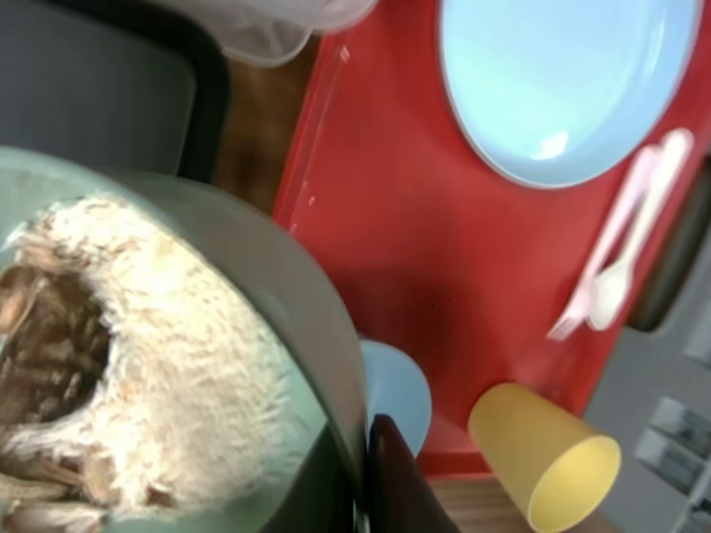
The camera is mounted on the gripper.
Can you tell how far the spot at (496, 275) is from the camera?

32.9 centimetres

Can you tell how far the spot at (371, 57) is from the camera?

24.8 centimetres

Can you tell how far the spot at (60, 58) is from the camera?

19.9 centimetres

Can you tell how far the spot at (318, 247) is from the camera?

27.2 centimetres

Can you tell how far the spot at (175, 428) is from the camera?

11.3 centimetres

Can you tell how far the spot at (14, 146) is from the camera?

20.3 centimetres

